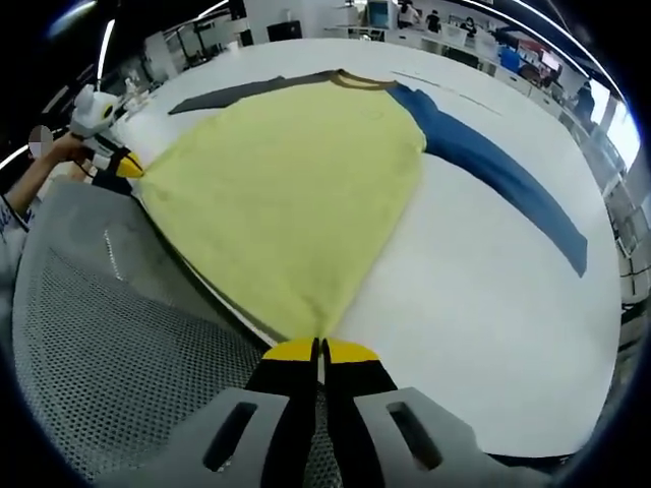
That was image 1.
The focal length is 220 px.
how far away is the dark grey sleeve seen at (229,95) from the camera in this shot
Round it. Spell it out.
Thirty-eight centimetres.
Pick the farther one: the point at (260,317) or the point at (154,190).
The point at (154,190).
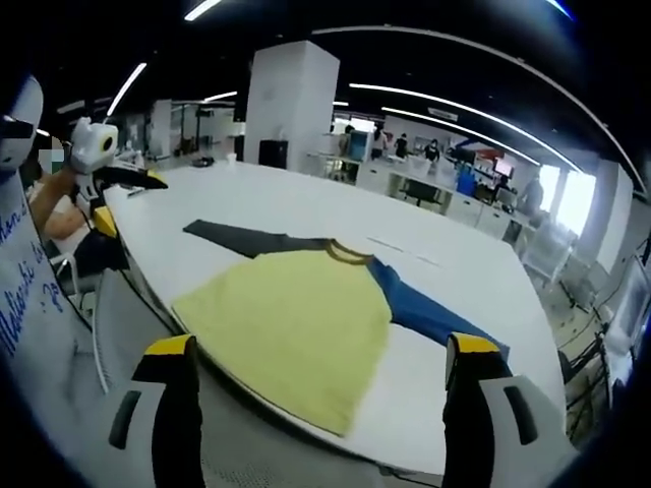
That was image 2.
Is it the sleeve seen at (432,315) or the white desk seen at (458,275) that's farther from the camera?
The white desk.
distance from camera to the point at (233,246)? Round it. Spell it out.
Fifty-five centimetres.
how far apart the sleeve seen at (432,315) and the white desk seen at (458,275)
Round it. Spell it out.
Twenty-five centimetres.
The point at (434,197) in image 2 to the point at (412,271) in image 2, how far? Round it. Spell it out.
Three hundred ten centimetres.
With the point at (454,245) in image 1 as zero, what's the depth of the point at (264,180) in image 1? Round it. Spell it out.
Five centimetres.
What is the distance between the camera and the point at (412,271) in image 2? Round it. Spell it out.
Fifty-six centimetres.
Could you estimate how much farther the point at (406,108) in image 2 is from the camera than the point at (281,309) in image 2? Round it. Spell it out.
Four hundred eighty-seven centimetres.
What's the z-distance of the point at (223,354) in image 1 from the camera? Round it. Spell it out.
Fifteen centimetres.
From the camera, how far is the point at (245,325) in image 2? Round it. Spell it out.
Thirty-four centimetres.
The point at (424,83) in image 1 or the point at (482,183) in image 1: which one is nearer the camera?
The point at (482,183) in image 1.
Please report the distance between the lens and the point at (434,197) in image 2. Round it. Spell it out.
Three hundred ten centimetres.
